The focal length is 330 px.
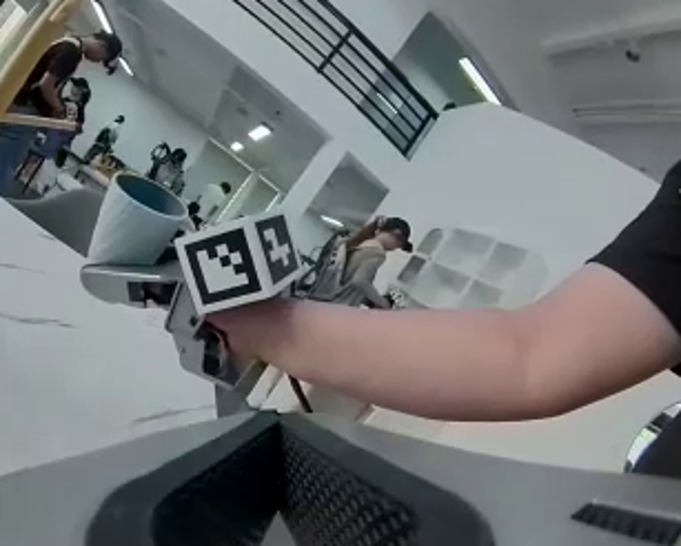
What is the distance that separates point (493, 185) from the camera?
9.155ft

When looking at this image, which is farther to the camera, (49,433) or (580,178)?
(580,178)

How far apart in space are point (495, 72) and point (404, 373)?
17.196 ft

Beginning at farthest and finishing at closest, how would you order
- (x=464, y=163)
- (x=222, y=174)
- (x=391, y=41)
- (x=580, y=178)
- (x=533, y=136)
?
(x=222, y=174)
(x=391, y=41)
(x=464, y=163)
(x=533, y=136)
(x=580, y=178)

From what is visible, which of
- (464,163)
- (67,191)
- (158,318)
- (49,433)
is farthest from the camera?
(464,163)

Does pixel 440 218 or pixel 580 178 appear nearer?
pixel 580 178

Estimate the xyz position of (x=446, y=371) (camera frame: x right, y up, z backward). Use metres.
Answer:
(0.086, -0.079, -0.267)

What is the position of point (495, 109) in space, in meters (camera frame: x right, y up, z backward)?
(1.697, 1.687, -3.273)

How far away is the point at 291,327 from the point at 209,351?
8.5cm

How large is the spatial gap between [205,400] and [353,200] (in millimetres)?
4128

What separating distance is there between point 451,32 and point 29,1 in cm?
608.9

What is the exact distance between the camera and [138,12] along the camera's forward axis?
9.521 ft

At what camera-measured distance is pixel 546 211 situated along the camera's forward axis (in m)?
2.295

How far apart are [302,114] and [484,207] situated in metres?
2.147

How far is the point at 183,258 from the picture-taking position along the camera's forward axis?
240 mm

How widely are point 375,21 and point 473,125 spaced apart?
1709 millimetres

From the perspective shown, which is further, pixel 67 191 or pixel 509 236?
pixel 509 236

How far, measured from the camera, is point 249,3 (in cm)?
288.9

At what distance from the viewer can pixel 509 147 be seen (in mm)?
2870

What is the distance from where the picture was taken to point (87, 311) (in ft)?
1.408

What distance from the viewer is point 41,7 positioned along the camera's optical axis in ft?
9.454

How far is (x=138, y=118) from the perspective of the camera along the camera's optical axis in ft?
14.215

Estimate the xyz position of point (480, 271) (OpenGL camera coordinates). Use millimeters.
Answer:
(938, 1, -2233)
